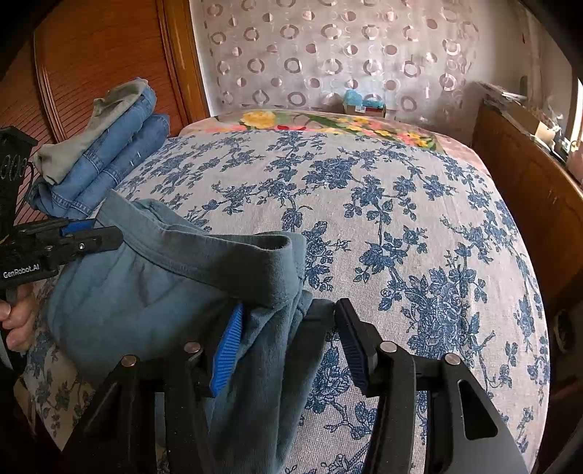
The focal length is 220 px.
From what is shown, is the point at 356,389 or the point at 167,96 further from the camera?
the point at 167,96

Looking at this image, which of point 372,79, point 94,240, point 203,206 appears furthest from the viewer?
point 372,79

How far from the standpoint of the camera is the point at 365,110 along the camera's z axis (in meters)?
1.445

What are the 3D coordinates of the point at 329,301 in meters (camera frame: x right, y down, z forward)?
(0.025, 0.027, 0.138)

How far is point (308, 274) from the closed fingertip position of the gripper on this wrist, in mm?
38

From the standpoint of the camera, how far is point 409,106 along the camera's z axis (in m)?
1.414

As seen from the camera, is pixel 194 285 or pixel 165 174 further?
pixel 165 174

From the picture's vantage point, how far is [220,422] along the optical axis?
0.095 meters

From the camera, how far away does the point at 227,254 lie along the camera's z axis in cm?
13.6

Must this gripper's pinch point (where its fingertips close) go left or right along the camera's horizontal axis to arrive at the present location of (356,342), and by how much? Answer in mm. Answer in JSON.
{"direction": "right", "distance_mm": 25}

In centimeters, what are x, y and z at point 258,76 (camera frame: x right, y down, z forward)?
(-23.9, -152.2, 157.8)

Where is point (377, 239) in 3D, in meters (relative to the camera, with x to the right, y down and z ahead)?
(0.068, -0.013, 0.170)

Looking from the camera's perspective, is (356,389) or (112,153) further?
(112,153)

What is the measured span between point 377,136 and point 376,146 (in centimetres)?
88.4

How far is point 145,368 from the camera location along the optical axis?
0.068 meters

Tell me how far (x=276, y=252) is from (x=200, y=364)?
6.8cm

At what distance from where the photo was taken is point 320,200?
0.664 ft

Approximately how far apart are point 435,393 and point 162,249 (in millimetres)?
182

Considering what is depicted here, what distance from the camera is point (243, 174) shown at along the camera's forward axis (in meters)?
0.244

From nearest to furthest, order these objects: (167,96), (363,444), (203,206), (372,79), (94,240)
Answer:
(363,444), (94,240), (203,206), (167,96), (372,79)

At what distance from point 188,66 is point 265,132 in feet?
6.736

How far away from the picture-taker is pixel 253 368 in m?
0.111

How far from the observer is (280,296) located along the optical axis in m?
0.125

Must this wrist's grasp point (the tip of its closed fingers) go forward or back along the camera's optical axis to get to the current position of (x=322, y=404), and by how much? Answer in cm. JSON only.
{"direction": "back", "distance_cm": 2.4}

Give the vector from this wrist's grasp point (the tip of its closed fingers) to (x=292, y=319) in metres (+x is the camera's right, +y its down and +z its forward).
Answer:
(0.002, -0.002, -0.001)

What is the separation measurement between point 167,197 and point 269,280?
18.9cm

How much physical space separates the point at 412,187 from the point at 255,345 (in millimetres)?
205
